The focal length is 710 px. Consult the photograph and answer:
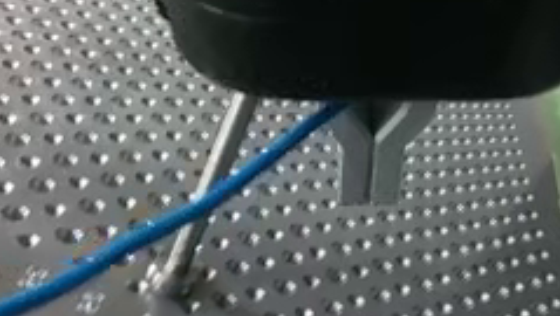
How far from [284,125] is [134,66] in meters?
0.085

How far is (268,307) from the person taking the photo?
0.266 m

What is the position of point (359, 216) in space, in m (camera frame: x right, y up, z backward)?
(0.038, -0.028, -0.339)

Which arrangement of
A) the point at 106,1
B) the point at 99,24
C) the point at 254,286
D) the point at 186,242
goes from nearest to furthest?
the point at 186,242 → the point at 254,286 → the point at 99,24 → the point at 106,1

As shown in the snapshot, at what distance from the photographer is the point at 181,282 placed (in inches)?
9.97

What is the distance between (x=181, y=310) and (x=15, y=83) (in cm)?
14.6

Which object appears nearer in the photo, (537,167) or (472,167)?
(472,167)

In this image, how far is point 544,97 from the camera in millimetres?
603

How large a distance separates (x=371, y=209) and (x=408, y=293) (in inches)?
2.16

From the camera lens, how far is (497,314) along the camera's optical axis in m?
0.318

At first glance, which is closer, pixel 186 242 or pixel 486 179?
pixel 186 242

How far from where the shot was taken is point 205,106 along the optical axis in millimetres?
370

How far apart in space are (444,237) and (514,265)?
1.55 inches

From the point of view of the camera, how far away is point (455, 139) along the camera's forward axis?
0.459m

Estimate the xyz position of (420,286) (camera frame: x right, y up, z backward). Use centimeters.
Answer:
(6.3, -5.8, -31.5)

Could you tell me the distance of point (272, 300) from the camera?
269 millimetres

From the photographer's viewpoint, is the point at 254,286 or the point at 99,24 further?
the point at 99,24

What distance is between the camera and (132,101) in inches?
13.71

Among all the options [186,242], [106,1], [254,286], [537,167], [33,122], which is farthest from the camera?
[537,167]

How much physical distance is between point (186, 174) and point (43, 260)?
0.279ft

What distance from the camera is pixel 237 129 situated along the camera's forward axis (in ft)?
0.731

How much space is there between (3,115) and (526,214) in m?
0.283

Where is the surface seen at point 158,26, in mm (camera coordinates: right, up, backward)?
(-72, 78, -426)
